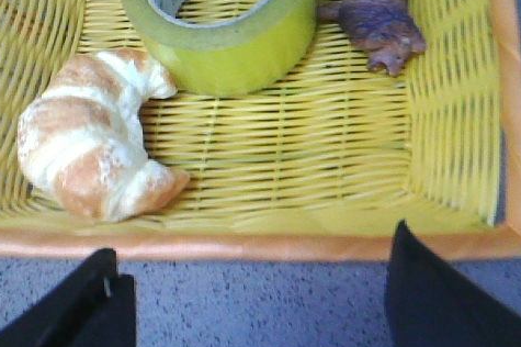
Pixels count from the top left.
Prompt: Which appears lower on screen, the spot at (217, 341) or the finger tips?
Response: The spot at (217, 341).

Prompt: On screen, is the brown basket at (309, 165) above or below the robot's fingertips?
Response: Above.

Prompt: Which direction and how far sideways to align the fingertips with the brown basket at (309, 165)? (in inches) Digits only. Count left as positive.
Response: -1.2

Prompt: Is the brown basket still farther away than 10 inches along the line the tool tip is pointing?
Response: No.

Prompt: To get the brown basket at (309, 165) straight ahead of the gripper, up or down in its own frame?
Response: down

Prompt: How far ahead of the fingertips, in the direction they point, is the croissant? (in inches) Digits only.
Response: 5.5

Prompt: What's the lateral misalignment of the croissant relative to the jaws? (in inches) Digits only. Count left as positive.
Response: 3.2

